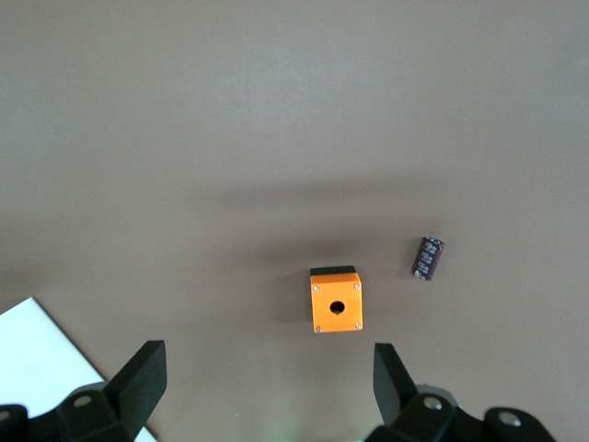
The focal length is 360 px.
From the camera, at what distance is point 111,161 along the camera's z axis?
526 mm

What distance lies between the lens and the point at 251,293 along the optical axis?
58.0 cm

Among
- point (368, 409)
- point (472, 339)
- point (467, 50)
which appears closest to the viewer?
point (467, 50)

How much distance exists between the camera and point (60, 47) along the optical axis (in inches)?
19.13

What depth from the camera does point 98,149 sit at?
1.712ft

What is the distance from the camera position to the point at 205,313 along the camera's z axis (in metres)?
0.590

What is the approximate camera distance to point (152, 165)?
0.527 m

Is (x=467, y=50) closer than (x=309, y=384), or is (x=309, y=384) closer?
(x=467, y=50)

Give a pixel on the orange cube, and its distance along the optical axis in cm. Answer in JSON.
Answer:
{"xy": [335, 301], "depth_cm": 51.5}

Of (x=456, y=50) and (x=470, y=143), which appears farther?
(x=470, y=143)

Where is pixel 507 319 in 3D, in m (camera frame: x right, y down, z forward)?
(0.352, 0.163, 0.591)

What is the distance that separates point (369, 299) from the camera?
583 millimetres

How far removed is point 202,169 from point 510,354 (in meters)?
0.599

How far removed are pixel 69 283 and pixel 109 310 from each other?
0.078 m

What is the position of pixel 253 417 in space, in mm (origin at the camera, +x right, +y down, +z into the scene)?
(-79, 355, 644)

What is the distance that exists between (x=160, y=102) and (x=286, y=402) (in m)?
0.541

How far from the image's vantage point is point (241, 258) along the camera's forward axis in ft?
1.852

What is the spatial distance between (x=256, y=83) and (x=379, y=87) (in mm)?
173
